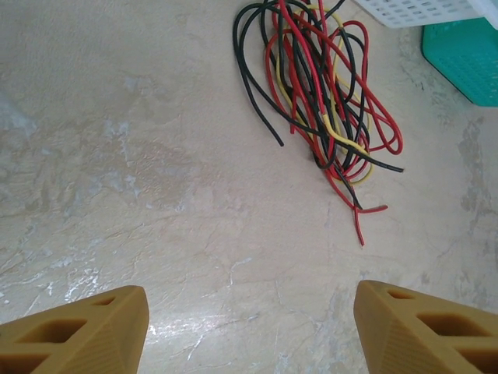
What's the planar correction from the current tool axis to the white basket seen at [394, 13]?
right: 6.0 inches and up: 3.7 inches
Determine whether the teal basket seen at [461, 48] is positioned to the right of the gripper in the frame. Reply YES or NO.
YES
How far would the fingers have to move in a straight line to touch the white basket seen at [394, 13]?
around 13.4 inches
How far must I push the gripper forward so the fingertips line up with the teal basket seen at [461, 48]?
around 12.3 inches
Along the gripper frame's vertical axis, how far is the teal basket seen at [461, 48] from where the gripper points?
up: 2.4 inches
